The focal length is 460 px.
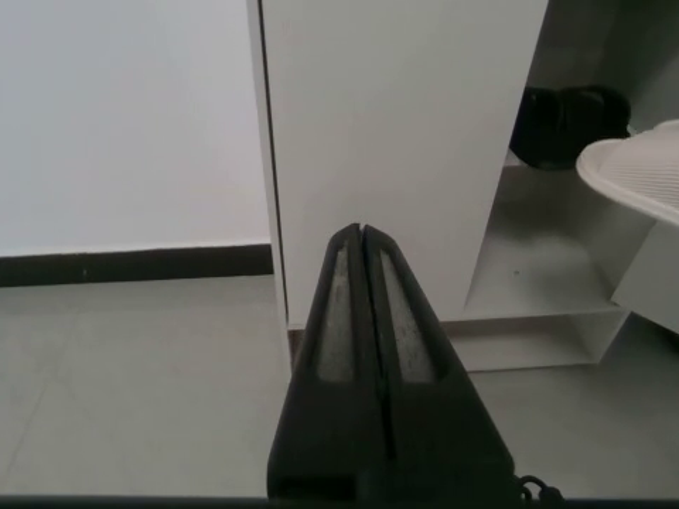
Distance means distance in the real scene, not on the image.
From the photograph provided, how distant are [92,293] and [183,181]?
288 millimetres

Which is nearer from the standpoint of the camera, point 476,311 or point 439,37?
point 439,37

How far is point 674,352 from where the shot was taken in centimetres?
78.0

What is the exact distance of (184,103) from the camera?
66.5cm

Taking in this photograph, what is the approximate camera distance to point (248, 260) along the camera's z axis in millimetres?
851

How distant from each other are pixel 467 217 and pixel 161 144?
468 mm

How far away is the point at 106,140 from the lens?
2.259 feet

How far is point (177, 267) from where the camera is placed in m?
0.845

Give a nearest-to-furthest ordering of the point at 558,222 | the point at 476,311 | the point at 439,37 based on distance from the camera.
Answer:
the point at 439,37 → the point at 476,311 → the point at 558,222

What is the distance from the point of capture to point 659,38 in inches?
22.29

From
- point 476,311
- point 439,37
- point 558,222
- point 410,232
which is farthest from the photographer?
point 558,222

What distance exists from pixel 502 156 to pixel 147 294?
648 mm

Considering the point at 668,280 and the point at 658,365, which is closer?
the point at 668,280

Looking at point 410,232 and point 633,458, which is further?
point 633,458

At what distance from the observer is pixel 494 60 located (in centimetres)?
40.7

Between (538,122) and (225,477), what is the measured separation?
60.8cm

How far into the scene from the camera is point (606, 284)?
67.6 centimetres

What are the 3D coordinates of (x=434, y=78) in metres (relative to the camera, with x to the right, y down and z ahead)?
(0.082, -0.153, 0.409)

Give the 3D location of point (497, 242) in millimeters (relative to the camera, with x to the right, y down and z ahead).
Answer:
(249, -19, 749)

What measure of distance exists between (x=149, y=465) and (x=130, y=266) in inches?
14.45

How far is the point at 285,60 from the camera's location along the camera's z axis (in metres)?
0.378

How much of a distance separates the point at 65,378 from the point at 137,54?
49.4 centimetres

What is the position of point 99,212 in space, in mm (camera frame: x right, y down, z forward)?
(-403, -70, 765)
